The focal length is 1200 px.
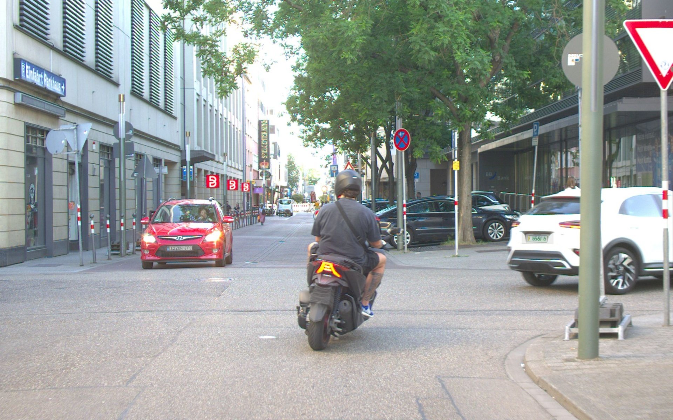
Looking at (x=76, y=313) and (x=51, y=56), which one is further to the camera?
(x=51, y=56)

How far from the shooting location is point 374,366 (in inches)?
413

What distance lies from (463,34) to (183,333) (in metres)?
16.2

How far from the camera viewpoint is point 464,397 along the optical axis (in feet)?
29.4

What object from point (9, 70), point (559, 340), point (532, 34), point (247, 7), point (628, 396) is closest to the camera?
point (628, 396)

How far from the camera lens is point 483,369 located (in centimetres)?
1049

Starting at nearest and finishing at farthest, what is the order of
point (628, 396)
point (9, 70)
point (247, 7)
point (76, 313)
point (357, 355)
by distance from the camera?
point (628, 396), point (357, 355), point (76, 313), point (9, 70), point (247, 7)

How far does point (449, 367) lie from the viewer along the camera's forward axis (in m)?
10.5

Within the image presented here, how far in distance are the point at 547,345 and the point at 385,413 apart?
384 cm

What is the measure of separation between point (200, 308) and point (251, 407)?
703 centimetres

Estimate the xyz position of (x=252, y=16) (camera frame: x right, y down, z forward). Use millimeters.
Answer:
(-2353, -5409, 34610)

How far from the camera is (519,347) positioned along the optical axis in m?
11.9

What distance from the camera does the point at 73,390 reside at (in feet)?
30.2

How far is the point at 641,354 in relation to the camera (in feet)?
35.2

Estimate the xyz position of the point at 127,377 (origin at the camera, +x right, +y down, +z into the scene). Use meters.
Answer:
(-1.67, 1.38, 9.66)

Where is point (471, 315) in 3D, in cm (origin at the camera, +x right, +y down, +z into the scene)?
(166, 133, 1457)

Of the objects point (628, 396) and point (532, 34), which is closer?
point (628, 396)

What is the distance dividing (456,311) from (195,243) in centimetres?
1076

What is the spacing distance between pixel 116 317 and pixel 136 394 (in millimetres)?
5669

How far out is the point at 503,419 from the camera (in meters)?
8.18

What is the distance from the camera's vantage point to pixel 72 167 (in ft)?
110

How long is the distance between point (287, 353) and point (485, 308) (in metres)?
4.83

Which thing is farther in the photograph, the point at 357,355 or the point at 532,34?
the point at 532,34
